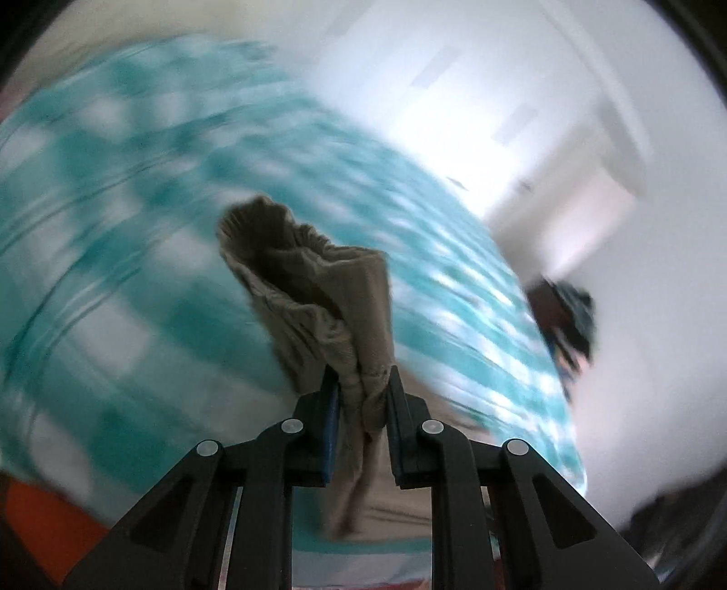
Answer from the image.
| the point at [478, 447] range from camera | 0.07 m |
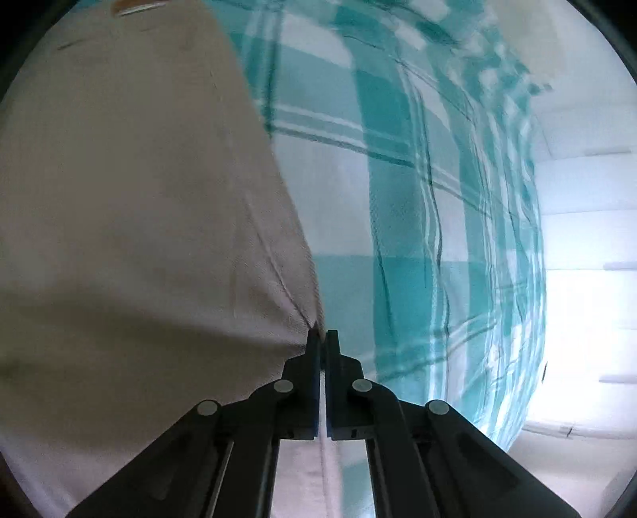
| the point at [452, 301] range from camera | 0.17 m |
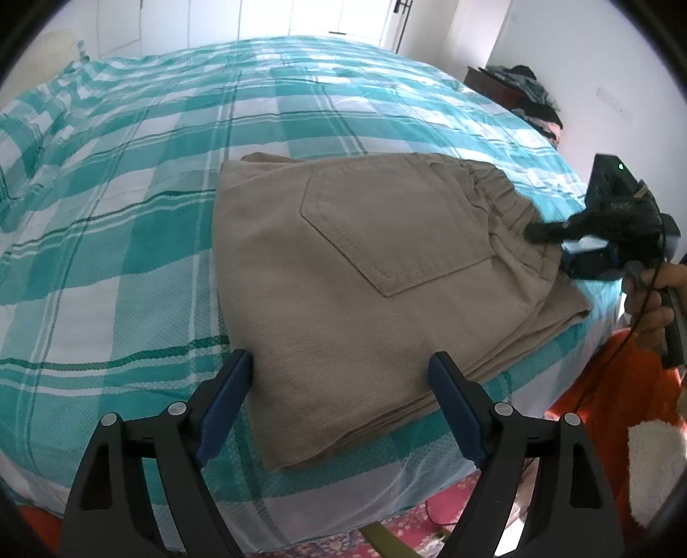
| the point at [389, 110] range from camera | 0.40 m |
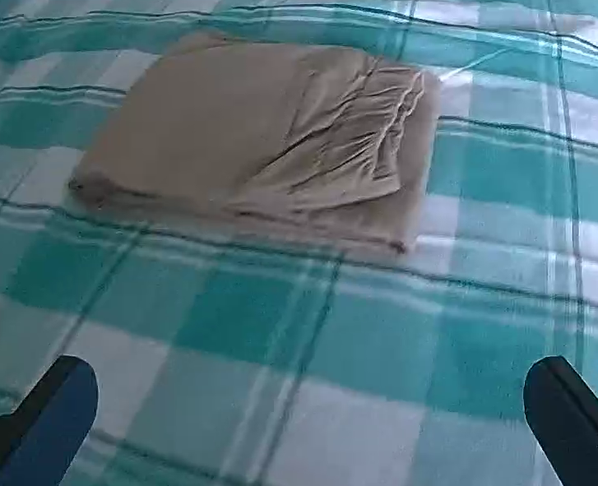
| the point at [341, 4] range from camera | 0.58 m |
